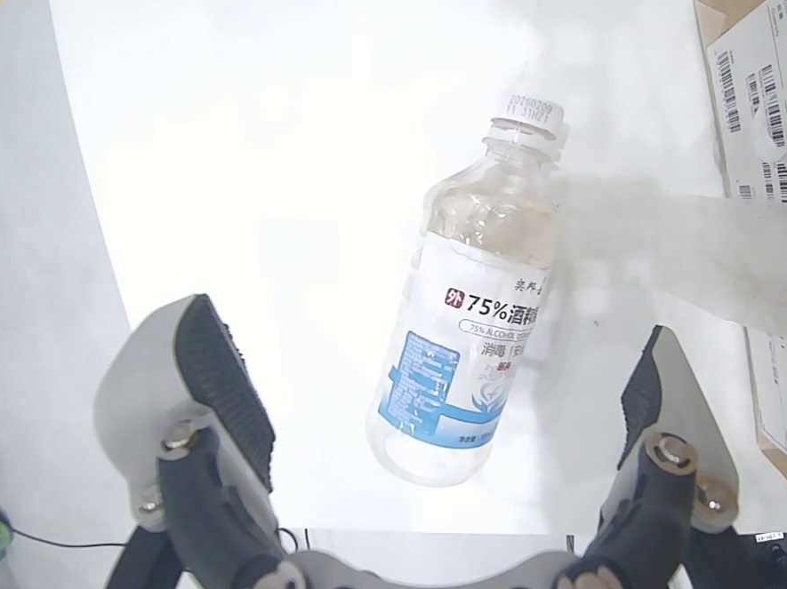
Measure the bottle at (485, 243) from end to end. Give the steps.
Physical size: about 17.3 cm
Edges: (422, 484), (525, 96)
Apparent size = sqrt((525 - 422)^2 + (484 - 96)^2) = 401 px
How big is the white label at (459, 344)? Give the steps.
Physical size: about 8.7 cm
Edges: (428, 443), (488, 253)
Apparent size = sqrt((488 - 428)^2 + (443 - 253)^2) = 199 px
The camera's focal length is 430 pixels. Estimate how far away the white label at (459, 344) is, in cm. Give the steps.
Distance from the camera = focal length * physical size / apparent size = 430 * 8.7 / 199 = 18.8 cm
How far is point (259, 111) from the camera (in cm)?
22.9
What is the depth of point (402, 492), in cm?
28.0
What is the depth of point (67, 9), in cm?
23.1
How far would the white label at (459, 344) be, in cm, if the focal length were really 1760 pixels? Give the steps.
Distance from the camera = focal length * physical size / apparent size = 1760 * 8.7 / 199 = 76.9 cm
